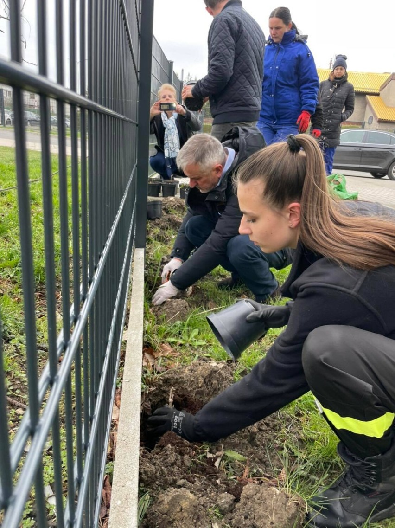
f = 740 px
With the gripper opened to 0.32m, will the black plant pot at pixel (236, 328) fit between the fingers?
Yes
